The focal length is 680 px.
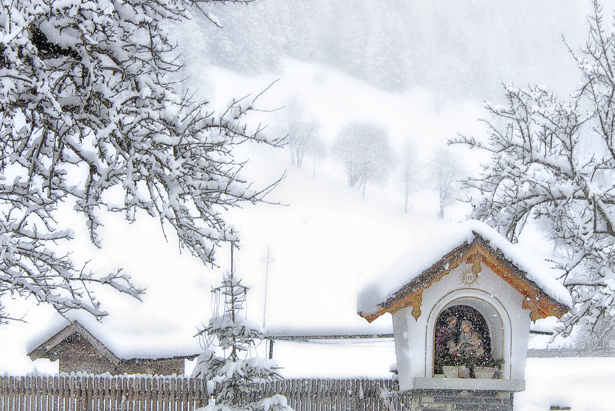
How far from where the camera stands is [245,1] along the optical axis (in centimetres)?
855

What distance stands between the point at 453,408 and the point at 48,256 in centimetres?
645

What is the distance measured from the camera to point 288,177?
6087cm

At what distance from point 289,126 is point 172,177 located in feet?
222

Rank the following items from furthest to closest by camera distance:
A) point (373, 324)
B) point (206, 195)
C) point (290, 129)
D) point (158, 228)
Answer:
point (290, 129) → point (158, 228) → point (373, 324) → point (206, 195)

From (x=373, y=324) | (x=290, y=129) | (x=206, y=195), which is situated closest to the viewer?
(x=206, y=195)

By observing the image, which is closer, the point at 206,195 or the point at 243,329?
the point at 206,195

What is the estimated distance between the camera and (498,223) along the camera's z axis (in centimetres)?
1390

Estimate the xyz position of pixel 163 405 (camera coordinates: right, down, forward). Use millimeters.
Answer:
(-3030, 4216, 14196)

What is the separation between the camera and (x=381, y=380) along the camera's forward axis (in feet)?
46.8

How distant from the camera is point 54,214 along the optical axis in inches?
1672

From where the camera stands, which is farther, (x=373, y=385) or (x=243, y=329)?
(x=373, y=385)

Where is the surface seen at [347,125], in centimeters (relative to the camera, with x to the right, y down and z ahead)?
(460, -919, 7831)

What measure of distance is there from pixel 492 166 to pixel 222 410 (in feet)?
25.2

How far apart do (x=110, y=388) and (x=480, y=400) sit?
25.7ft

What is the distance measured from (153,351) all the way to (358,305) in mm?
5416

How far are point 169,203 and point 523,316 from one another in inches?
241

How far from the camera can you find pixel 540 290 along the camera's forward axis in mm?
10333

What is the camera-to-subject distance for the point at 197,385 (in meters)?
14.0

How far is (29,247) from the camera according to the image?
30.0 feet

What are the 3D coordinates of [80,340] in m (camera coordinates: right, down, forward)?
(-5.15, 3.07, 15.36)

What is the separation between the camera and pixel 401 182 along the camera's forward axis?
73.7m
